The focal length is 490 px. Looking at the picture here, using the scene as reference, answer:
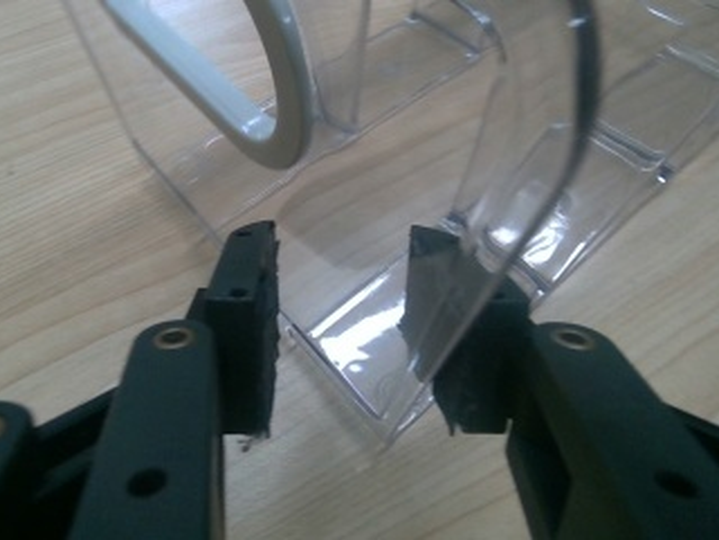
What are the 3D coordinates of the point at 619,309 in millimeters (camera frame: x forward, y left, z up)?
(182, -92, -14)

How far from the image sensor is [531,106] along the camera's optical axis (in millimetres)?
227

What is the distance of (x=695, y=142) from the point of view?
0.735 ft

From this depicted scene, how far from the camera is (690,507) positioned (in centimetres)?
5.1

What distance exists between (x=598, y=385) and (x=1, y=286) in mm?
193

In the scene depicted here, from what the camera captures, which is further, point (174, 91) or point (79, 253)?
point (174, 91)

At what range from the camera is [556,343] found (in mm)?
77

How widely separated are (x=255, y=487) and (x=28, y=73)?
221mm

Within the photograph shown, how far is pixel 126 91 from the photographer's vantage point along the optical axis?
220 millimetres

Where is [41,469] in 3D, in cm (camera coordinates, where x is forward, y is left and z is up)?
(5.9, 4.1, -2.6)

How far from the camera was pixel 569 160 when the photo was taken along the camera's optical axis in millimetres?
213

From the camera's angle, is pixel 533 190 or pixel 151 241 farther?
pixel 533 190

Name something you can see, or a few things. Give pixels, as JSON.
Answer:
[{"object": "transparent end wall", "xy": [502, 192]}, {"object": "grey-white curved handle", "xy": [270, 111]}]

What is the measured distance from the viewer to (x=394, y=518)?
0.472 ft

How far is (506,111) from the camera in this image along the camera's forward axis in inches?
8.87

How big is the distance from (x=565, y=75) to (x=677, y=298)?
0.381ft

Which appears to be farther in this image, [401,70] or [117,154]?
[401,70]

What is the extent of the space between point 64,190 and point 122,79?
0.219 feet
